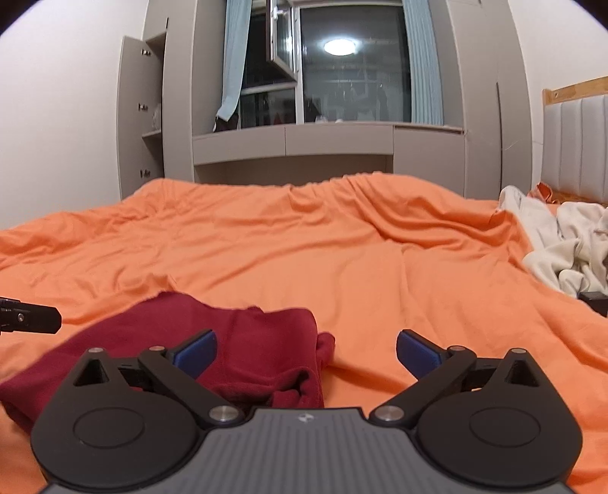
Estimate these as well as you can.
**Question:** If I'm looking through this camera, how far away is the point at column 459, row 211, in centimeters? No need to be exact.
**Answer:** 65 centimeters

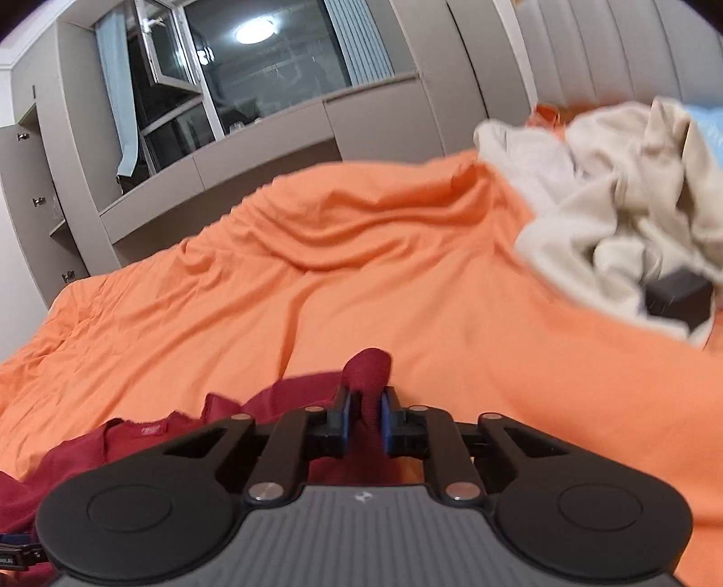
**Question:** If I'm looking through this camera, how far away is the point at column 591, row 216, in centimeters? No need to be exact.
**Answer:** 27 centimeters

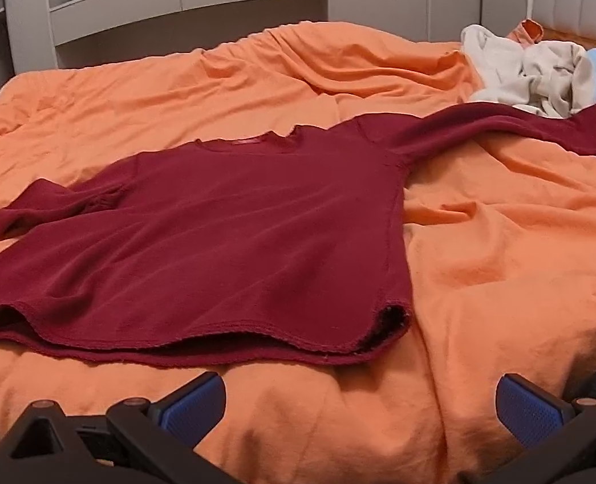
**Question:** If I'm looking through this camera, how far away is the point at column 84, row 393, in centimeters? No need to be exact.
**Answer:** 21 centimeters

